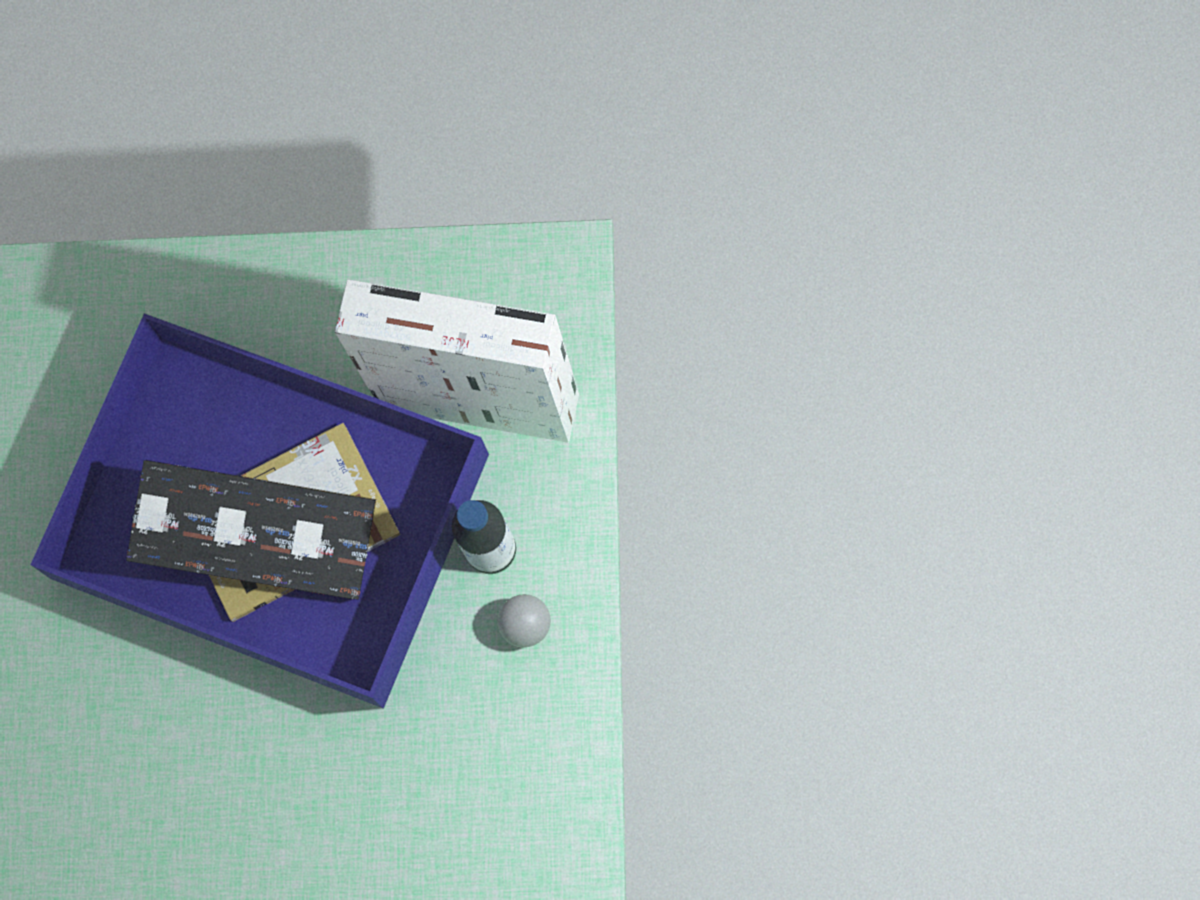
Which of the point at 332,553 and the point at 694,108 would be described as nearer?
the point at 332,553

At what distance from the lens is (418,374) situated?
258.3 centimetres

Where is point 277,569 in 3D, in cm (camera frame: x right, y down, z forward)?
(-34.4, 12.8, 267.7)

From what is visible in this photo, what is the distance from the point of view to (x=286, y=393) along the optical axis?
2.775 meters

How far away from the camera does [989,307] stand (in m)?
3.437

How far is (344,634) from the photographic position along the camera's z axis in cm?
270.1

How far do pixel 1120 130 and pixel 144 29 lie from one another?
140.3 centimetres

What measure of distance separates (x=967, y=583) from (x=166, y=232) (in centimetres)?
122.6

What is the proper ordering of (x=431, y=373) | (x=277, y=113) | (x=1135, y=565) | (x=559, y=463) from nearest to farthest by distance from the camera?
(x=431, y=373) → (x=559, y=463) → (x=1135, y=565) → (x=277, y=113)

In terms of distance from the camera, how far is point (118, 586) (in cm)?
273.4

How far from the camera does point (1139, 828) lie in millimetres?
3246

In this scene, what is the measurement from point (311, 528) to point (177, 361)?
27.1 cm

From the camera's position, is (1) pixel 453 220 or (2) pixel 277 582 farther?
(1) pixel 453 220

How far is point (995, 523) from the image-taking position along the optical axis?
3.361 metres

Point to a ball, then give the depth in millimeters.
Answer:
(524,620), 2636 millimeters

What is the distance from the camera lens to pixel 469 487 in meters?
2.703

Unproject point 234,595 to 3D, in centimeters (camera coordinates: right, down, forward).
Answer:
(-39.5, 15.7, 271.0)

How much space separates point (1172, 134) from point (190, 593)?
1.568 m
